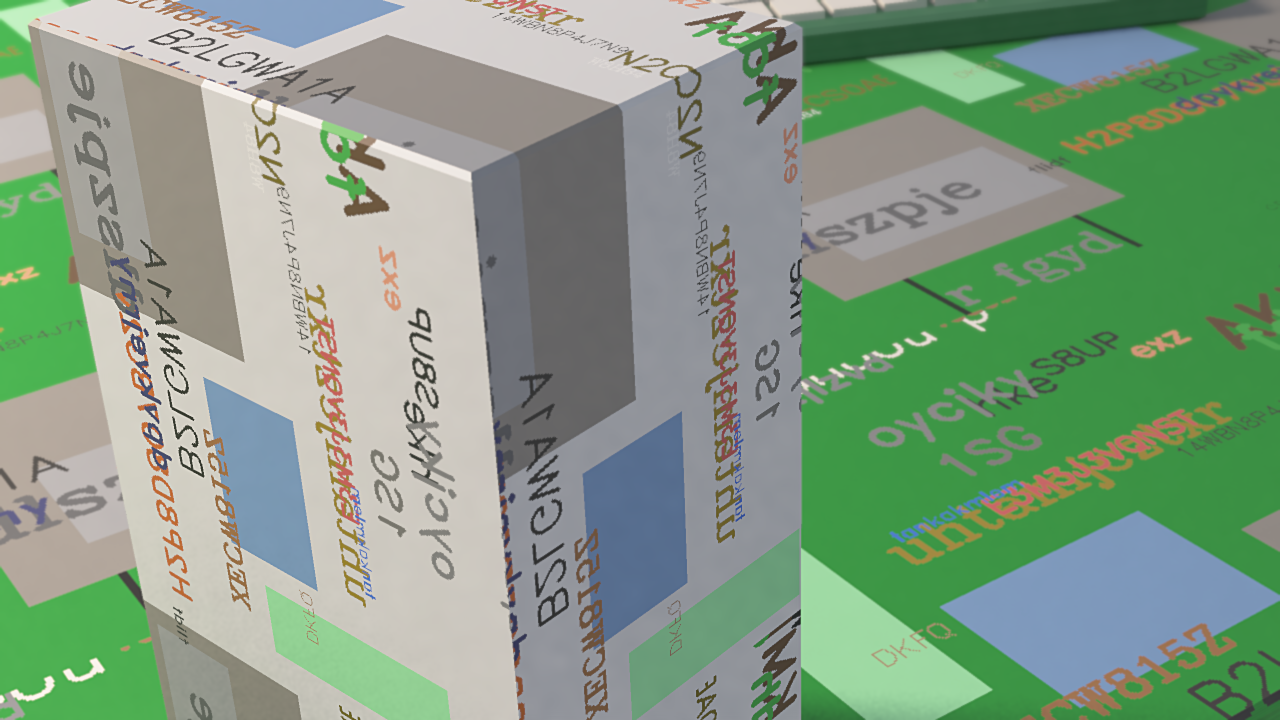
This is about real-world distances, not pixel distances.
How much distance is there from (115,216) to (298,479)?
0.05 meters

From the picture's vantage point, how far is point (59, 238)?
0.60m

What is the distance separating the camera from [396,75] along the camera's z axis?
0.857 feet

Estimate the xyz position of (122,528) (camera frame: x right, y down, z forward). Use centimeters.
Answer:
(-12.1, 3.9, 45.9)

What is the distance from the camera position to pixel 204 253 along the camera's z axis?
11.00 inches

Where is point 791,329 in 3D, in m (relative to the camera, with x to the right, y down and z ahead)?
(0.023, -0.005, 0.295)

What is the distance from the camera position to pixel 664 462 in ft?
0.92

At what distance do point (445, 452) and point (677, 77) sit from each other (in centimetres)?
5.8

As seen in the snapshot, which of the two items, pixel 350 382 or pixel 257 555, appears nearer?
pixel 350 382

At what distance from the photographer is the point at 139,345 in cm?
30.3

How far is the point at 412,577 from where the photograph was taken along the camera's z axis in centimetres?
27.6

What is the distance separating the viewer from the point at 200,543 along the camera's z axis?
1.036 ft

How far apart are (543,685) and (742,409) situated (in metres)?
0.05

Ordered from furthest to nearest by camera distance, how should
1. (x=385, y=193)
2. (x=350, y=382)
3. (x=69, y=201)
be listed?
(x=69, y=201)
(x=350, y=382)
(x=385, y=193)

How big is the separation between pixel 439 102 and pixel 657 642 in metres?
0.09

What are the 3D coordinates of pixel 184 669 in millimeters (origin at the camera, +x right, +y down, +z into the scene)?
(-79, 53, 339)

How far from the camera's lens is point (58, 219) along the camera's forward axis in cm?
61.0

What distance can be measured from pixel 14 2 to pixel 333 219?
1.944ft

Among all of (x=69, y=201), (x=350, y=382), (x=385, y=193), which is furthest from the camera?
(x=69, y=201)

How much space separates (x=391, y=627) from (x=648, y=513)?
41mm

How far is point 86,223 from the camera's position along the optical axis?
0.981 ft
